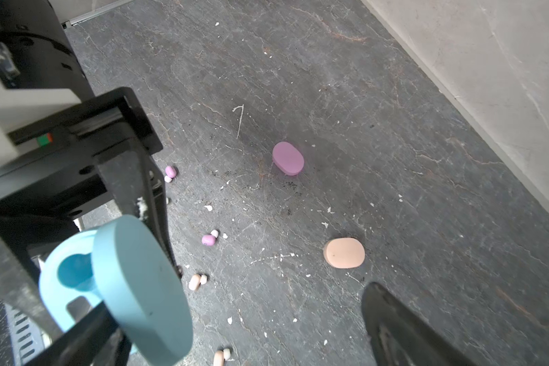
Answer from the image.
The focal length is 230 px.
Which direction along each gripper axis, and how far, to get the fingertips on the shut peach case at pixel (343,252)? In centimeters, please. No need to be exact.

13 cm to the right; 18 cm down; 19 cm forward

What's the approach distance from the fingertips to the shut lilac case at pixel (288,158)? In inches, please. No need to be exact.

approximately 12 in

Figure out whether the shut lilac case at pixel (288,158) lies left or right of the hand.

right

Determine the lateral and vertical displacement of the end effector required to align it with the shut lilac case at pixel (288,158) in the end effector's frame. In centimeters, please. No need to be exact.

5 cm to the right; 8 cm down

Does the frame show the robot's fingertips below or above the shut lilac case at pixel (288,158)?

below

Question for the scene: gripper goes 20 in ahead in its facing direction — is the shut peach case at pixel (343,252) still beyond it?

no

